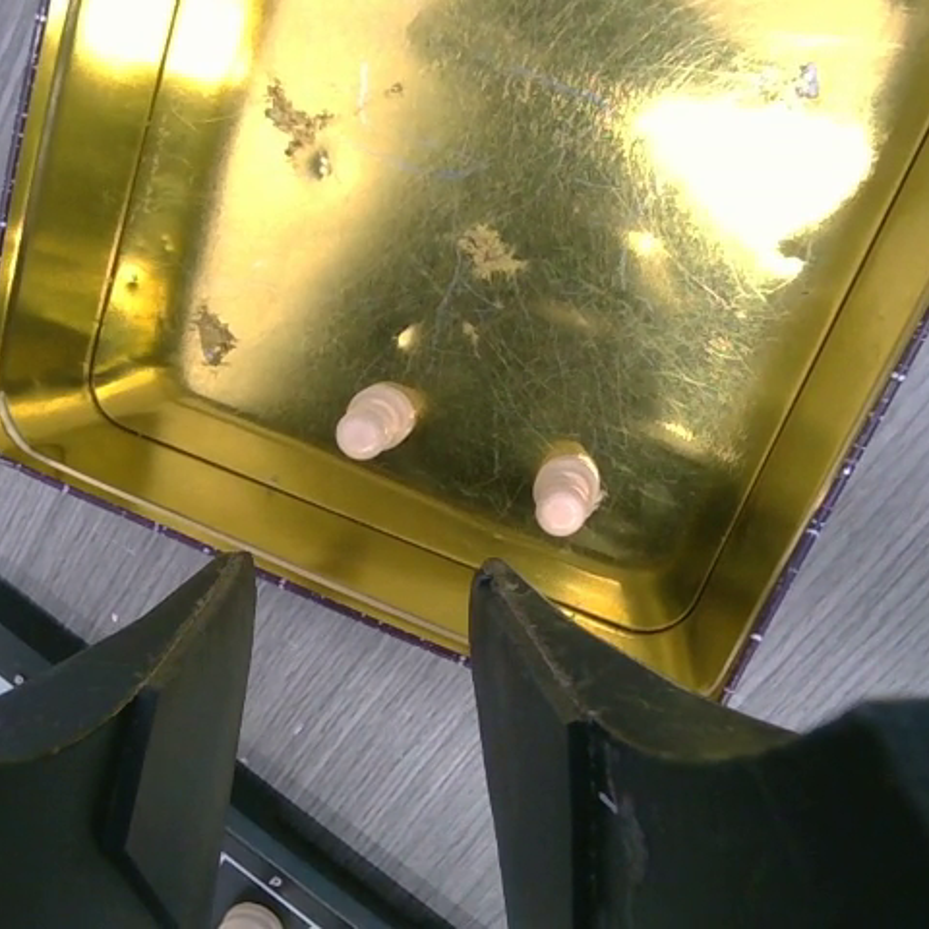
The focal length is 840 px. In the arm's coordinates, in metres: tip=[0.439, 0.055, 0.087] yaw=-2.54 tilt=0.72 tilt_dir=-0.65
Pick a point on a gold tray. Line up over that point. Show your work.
Gold tray: at (591, 213)
Spot straight below the gripper: (432, 495)
Error right in the picture ≈ 0.036 m
Error up in the picture ≈ 0.069 m
Picture right, in the arm's axes = (cos(yaw), sin(yaw)) = (cos(-2.54), sin(-2.54)) = (-0.824, -0.566)
Picture up, in the arm's axes = (-sin(yaw), cos(yaw)) = (0.566, -0.824)
Move = error right * picture right + error up * picture up = 0.036 * (-0.824, -0.566) + 0.069 * (0.566, -0.824) = (0.009, -0.077) m
New position = tip + move = (0.439, 0.055) + (0.009, -0.077) = (0.448, -0.022) m
Distance to move = sqrt(0.009^2 + (-0.077)^2) = 0.078 m
Already lined up (within 0.02 m)? 0.078 >= 0.02, so no
